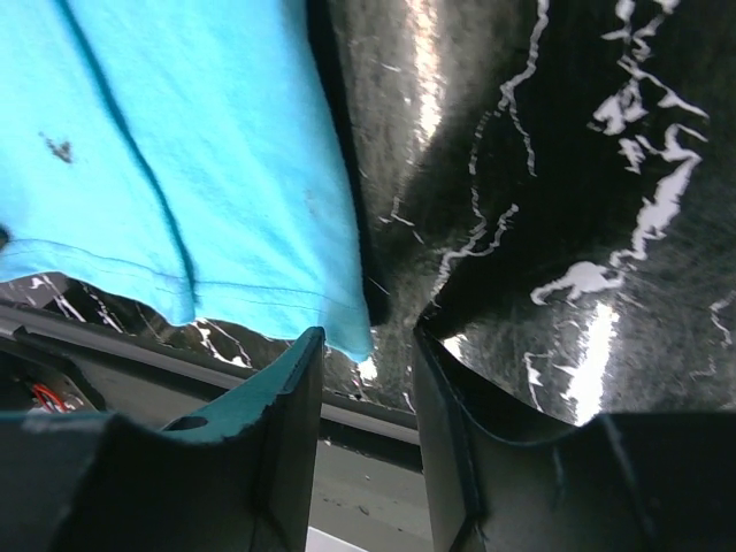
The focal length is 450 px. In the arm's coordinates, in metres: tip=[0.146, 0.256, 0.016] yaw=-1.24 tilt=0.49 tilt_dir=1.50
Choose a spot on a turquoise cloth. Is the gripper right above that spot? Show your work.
Turquoise cloth: pixel (173, 169)
Going straight down, the gripper lands at: (372, 332)
Error right in the picture ≈ -0.072 m
Error up in the picture ≈ 0.046 m
Picture right, in the arm's axes = (cos(yaw), sin(yaw)) = (cos(-1.24), sin(-1.24)) = (0.325, -0.946)
Picture up, in the arm's axes = (-sin(yaw), cos(yaw)) = (0.946, 0.325)
Move = error right * picture right + error up * picture up = -0.072 * (0.325, -0.946) + 0.046 * (0.946, 0.325) = (0.020, 0.083) m
Goal = tip + move = (0.146, 0.256) + (0.020, 0.083) = (0.166, 0.339) m
Length of the move = sqrt(0.020^2 + 0.083^2) = 0.085 m
Lined up (within 0.02 m)? 0.085 >= 0.02, so no
